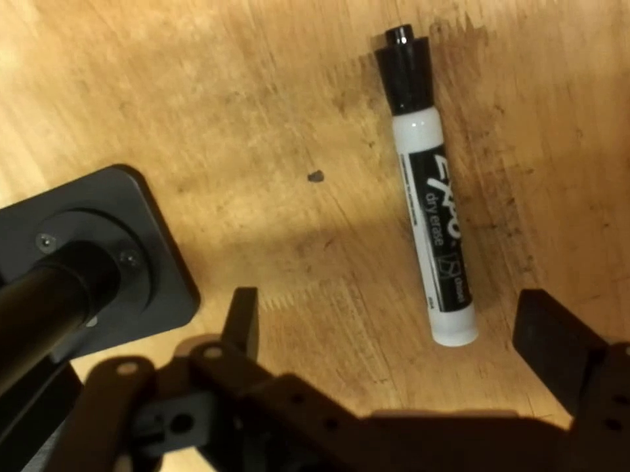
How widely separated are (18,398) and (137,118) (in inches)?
38.53

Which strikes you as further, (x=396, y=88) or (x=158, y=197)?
(x=158, y=197)

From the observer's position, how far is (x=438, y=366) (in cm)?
21.6

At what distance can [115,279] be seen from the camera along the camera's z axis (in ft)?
0.658

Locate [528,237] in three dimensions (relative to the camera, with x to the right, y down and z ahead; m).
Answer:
(0.084, 0.001, 0.193)

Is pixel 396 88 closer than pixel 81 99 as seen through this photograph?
Yes

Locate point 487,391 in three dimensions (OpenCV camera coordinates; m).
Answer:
(0.077, 0.070, 0.218)

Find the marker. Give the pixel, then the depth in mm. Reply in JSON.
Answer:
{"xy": [432, 209], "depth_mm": 175}

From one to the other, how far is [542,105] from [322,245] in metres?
0.097

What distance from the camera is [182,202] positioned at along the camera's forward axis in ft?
0.665

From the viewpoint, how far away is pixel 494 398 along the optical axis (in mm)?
219

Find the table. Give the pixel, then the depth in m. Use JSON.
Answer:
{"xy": [218, 99], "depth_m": 0.187}

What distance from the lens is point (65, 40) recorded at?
0.609ft

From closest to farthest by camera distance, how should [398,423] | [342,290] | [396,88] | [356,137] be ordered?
[398,423] < [396,88] < [356,137] < [342,290]

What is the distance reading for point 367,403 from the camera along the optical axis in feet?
0.743

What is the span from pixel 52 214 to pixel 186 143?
6.6 centimetres

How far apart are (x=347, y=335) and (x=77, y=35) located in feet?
0.543

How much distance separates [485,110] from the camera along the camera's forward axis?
7.06 inches

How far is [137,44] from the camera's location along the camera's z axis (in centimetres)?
18.3
